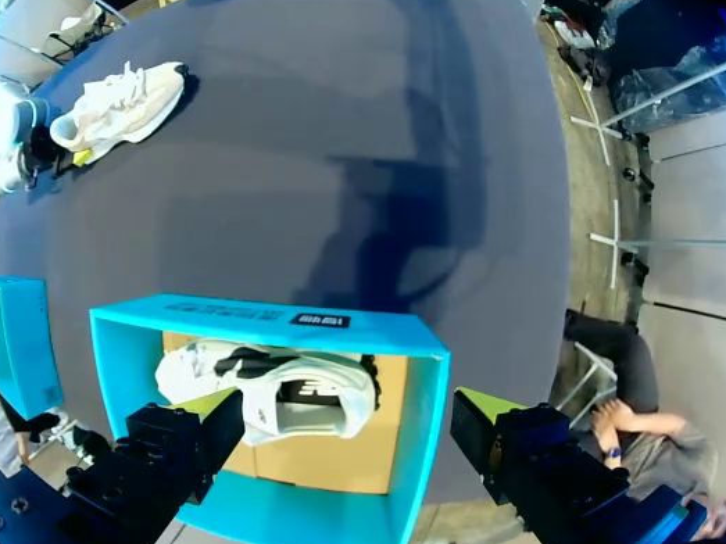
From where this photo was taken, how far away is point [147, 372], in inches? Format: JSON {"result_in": 12.4}
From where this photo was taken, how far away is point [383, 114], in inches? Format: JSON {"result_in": 13.7}
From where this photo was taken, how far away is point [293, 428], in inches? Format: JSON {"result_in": 10.2}
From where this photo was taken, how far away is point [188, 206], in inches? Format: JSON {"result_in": 13.9}
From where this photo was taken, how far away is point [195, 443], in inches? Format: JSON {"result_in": 2.5}
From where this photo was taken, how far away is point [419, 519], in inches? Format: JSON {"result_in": 46.8}
